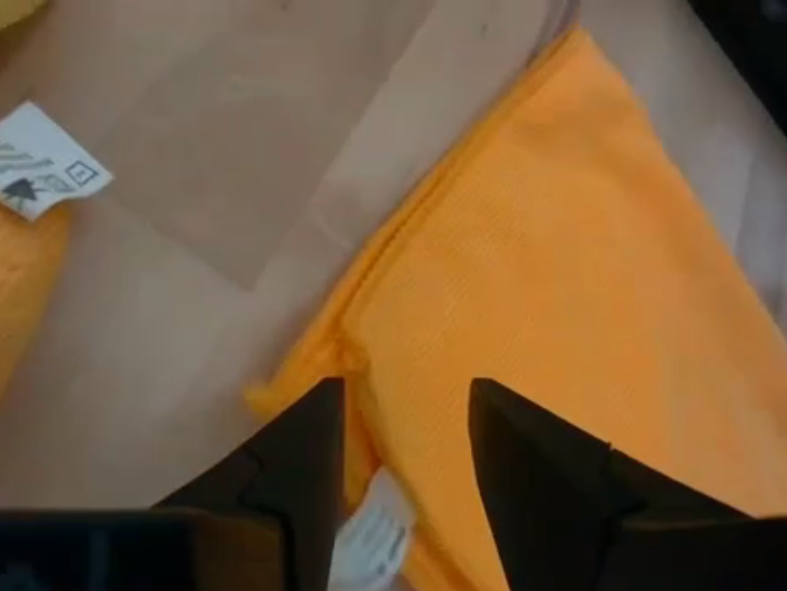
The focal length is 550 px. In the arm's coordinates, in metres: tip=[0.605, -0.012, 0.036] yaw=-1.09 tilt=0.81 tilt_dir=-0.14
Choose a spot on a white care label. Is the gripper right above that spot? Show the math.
White care label: pixel (371, 538)
Going straight down, the gripper lands at: (349, 420)
Offset right in the image ≈ 0.004 m
Offset up in the image ≈ -0.026 m
Image right, in the arm's axes = (cos(yaw), sin(yaw)) = (cos(-1.09), sin(-1.09)) = (0.462, -0.887)
Image up, in the arm's axes = (-sin(yaw), cos(yaw)) = (0.887, 0.462)
Move = offset right × image right + offset up × image up = 0.004 × (0.462, -0.887) + (-0.026) × (0.887, 0.462) = (-0.021, -0.016) m
Target = tip + move = (0.605, -0.012) + (-0.021, -0.016) = (0.584, -0.028) m
Distance to move = √((-0.021)² + (-0.016)²) = 0.026 m
Lined up (within 0.02 m)? 0.026 ≥ 0.02, so no
